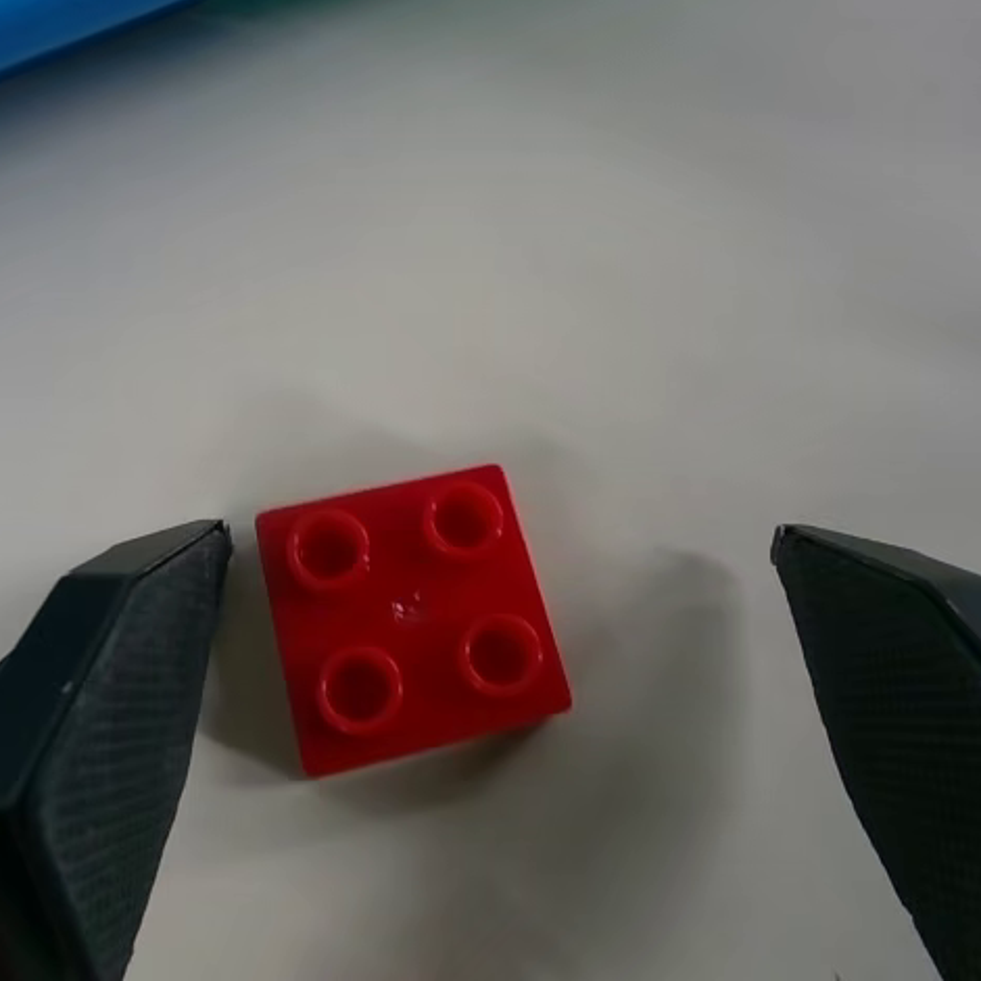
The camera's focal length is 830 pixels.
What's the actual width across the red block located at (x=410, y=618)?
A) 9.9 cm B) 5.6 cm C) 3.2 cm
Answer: C
